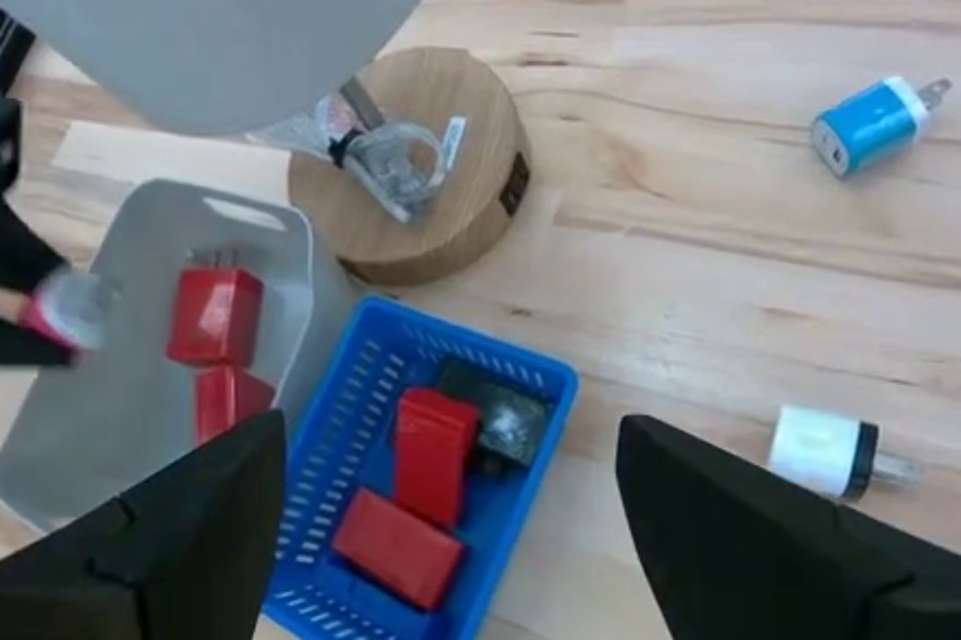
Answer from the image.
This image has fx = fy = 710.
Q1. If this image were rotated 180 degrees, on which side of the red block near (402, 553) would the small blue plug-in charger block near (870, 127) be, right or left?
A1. Left

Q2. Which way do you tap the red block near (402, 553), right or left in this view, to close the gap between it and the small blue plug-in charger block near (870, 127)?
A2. Right

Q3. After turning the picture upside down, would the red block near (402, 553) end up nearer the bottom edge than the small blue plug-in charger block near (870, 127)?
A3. No

